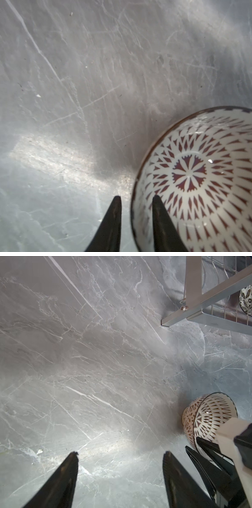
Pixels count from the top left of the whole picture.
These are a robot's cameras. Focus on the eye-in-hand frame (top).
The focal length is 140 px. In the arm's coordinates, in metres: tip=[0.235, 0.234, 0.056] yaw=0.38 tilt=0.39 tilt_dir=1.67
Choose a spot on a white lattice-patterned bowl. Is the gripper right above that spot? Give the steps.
White lattice-patterned bowl: at (223, 174)
Spot straight below the gripper: (132, 174)
Error right in the image ≈ 0.077 m
Error up in the image ≈ 0.008 m
Image right, in the arm's axes = (cos(yaw), sin(yaw)) = (cos(0.38), sin(0.38)) = (0.929, 0.371)
Image up, in the arm's axes = (-sin(yaw), cos(yaw)) = (-0.371, 0.929)
Move = error right × image right + error up × image up = 0.077 × (0.929, 0.371) + 0.008 × (-0.371, 0.929) = (0.069, 0.036) m
New position = tip + move = (0.235, 0.234) + (0.069, 0.036) = (0.304, 0.270) m
Length of the move = √(0.069² + 0.036²) = 0.078 m
Lined up (within 0.02 m)? 0.078 ≥ 0.02, so no
